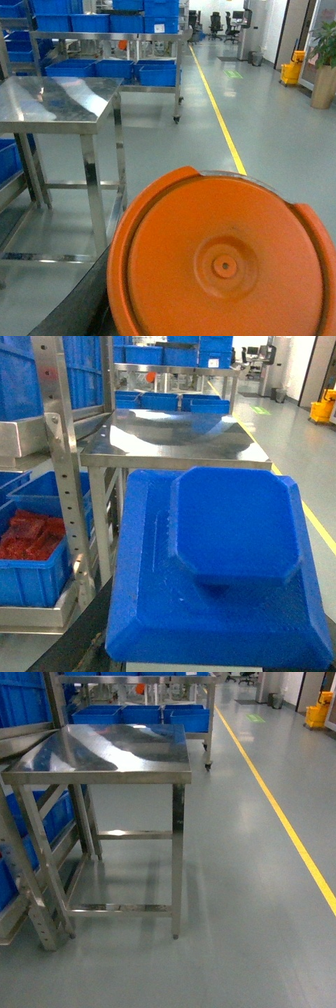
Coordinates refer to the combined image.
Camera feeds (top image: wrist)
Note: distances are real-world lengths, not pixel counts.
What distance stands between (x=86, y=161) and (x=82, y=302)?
0.846 m

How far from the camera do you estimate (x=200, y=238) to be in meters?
0.069

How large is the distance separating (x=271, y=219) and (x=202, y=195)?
0.71 inches

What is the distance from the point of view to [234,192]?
0.070 meters

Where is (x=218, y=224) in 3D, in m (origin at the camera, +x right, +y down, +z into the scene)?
(0.013, 0.014, 0.070)

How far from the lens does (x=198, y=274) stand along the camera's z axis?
2.70 inches

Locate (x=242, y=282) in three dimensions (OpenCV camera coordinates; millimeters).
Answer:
(18, 28, 68)

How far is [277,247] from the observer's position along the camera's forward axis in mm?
69

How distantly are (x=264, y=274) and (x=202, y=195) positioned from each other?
24mm

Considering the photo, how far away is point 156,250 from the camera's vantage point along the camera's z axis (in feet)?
0.225

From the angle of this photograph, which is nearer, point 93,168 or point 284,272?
point 284,272

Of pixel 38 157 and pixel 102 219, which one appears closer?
pixel 102 219

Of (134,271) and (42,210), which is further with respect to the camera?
(42,210)

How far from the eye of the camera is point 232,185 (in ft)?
0.231

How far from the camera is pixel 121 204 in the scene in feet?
4.770

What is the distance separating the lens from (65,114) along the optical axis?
0.879 metres

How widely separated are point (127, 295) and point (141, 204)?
0.072 ft

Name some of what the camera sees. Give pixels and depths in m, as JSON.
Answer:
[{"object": "orange cap", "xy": [225, 259], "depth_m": 0.069}]
